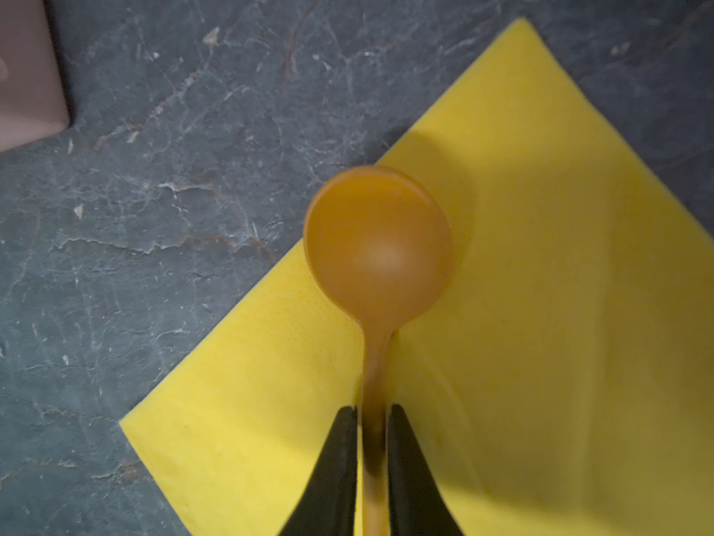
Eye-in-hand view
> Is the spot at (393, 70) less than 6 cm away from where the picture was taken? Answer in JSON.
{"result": false}
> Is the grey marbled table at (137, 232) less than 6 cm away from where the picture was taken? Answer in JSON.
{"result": false}
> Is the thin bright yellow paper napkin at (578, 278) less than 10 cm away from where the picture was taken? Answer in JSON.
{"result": true}
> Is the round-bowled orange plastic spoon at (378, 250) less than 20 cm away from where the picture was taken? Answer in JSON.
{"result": true}
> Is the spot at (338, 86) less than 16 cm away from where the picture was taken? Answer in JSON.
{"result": true}
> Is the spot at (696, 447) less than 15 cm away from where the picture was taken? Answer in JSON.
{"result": true}
